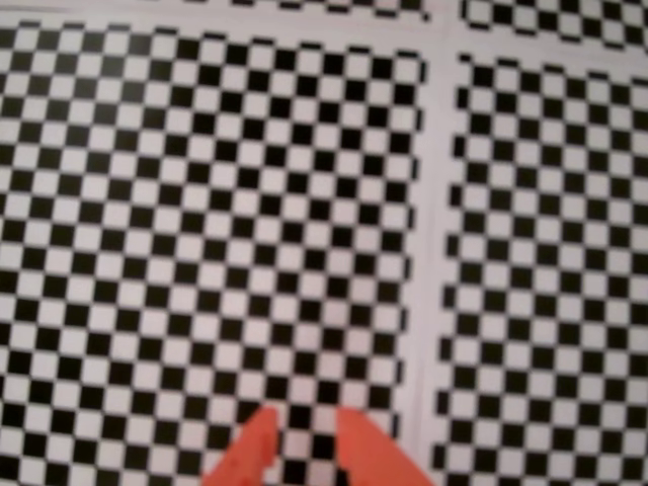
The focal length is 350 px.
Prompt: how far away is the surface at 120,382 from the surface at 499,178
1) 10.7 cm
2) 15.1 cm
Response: 1

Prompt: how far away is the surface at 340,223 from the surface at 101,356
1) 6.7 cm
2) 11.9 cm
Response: 1

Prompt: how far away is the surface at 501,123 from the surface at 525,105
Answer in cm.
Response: 0.8 cm

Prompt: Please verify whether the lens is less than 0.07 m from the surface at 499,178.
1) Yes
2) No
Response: 2

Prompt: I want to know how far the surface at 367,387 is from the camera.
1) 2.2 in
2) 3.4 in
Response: 2

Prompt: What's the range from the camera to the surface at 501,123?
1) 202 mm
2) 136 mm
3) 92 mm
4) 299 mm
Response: 3

